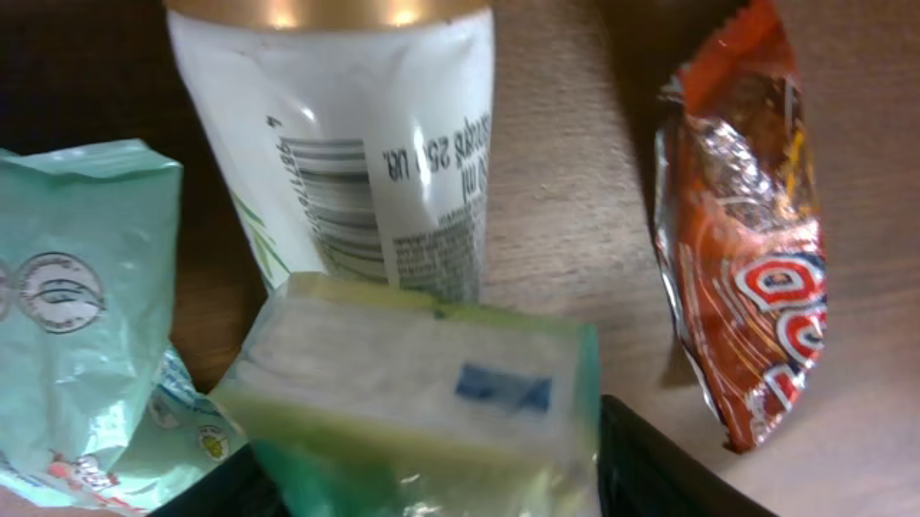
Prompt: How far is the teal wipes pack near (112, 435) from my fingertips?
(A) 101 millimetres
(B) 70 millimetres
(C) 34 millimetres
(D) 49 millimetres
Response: (B)

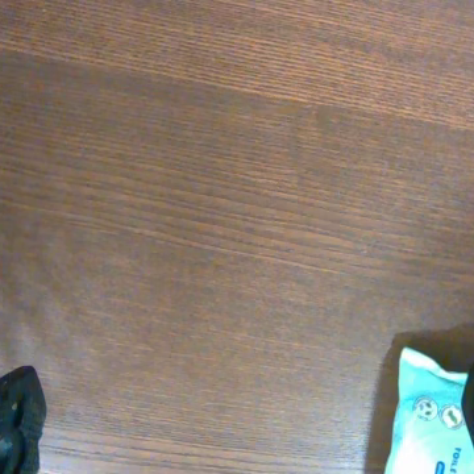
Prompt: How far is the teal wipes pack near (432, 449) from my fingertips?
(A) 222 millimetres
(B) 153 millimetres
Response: (A)

